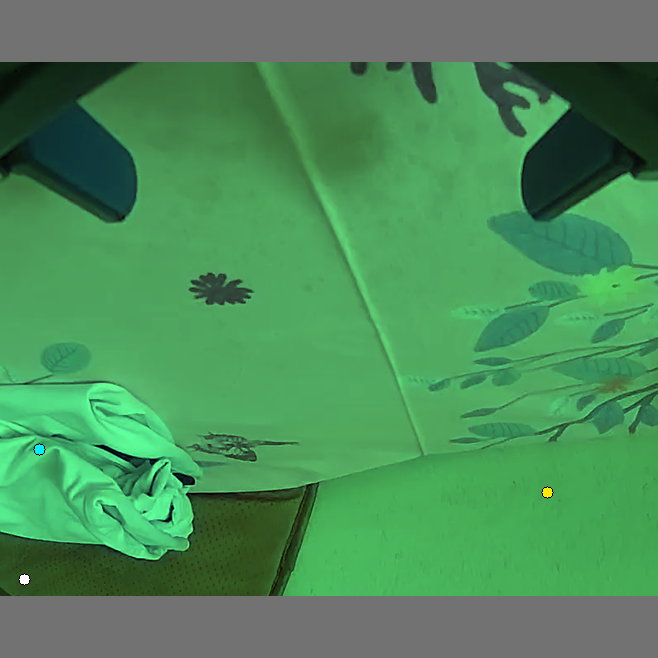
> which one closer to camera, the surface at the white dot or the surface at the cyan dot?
the surface at the cyan dot
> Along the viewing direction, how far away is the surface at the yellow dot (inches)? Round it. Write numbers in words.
eighteen inches
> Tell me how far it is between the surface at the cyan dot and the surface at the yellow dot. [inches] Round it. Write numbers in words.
fifteen inches
